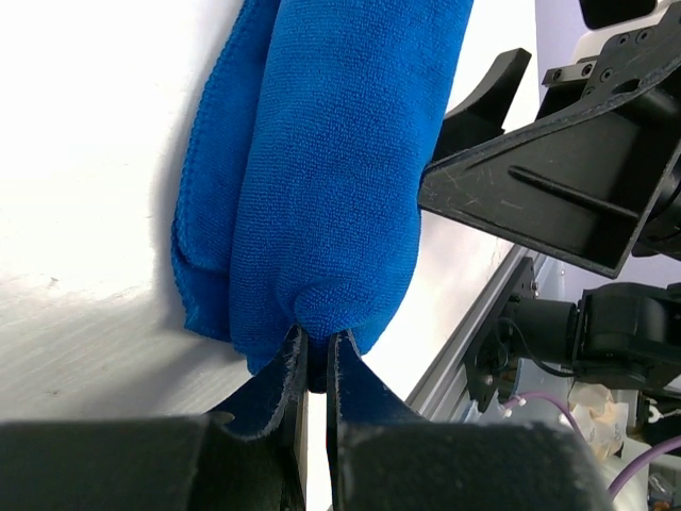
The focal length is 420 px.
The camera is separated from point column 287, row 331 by 5.2 inches.
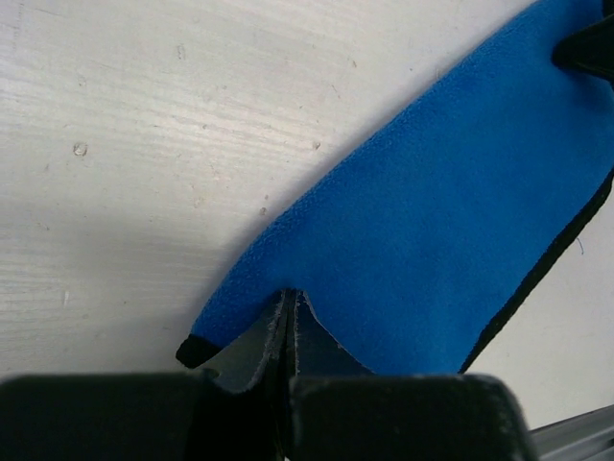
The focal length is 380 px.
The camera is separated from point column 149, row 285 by 5.2 inches.
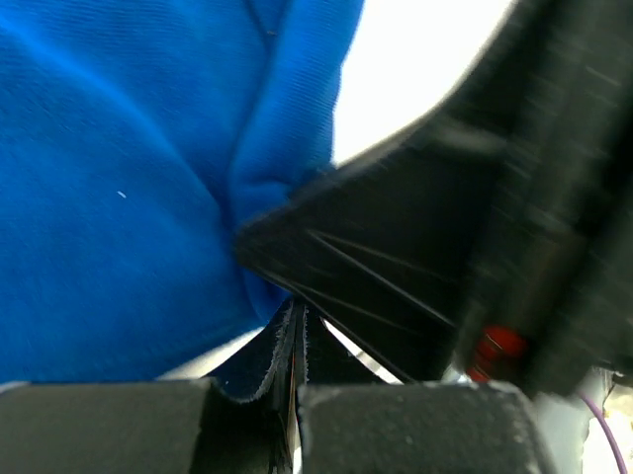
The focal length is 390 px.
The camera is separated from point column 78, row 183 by 4.2 inches.
